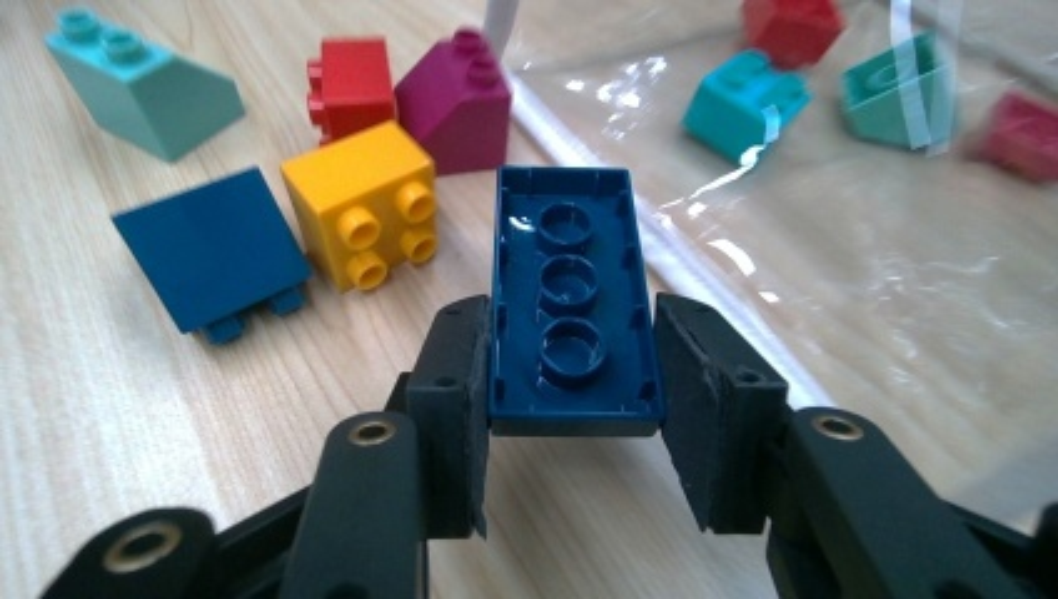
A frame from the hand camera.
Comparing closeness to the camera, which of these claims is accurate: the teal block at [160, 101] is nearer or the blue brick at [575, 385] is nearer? the blue brick is nearer
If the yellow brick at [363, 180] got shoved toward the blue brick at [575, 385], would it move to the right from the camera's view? yes
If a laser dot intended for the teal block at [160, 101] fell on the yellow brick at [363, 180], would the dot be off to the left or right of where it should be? right
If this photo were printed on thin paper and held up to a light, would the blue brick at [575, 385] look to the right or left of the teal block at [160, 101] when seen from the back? left
